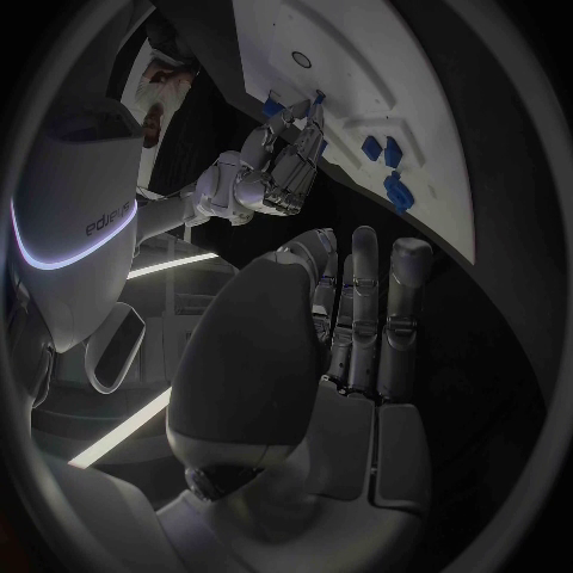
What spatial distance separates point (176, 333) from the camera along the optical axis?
206.5 centimetres

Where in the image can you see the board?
(371, 72)

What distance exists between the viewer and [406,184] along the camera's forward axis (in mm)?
189

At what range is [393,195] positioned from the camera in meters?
0.22

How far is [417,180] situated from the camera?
15.6 cm

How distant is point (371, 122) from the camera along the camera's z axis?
0.13 metres

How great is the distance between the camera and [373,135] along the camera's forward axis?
14.3 centimetres

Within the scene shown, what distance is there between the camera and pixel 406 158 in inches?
4.99
